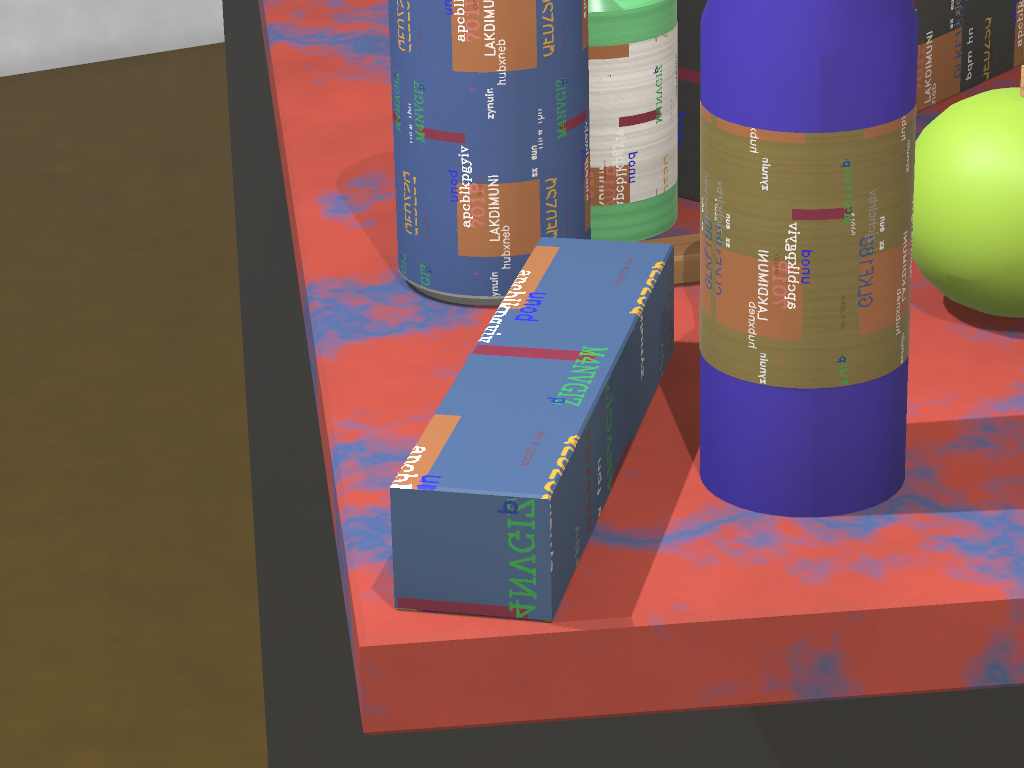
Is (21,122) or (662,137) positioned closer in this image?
(662,137)

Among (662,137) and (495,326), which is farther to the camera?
(662,137)

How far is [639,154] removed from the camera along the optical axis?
108.1 centimetres

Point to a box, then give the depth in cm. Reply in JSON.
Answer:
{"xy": [533, 432], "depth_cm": 85.1}

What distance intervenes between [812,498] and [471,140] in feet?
0.65

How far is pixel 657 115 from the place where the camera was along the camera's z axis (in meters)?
1.08

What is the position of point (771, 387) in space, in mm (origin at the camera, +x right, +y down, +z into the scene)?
(73, 1, 871)

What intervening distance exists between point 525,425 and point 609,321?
0.08m

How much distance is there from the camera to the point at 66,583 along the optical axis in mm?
2953

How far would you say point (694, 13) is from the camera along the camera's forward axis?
1102 mm

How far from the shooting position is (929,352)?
3.262 feet

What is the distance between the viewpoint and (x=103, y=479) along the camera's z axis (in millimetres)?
3169

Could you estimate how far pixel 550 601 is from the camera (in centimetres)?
82.5

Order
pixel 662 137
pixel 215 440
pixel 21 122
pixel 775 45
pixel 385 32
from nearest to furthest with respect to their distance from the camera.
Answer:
pixel 775 45 → pixel 662 137 → pixel 385 32 → pixel 215 440 → pixel 21 122

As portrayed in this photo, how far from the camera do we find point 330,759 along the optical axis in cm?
228.2

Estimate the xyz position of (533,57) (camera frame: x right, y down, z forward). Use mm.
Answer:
(7, -106, 1005)

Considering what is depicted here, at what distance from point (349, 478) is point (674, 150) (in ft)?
0.78

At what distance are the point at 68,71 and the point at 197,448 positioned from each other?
1.37m
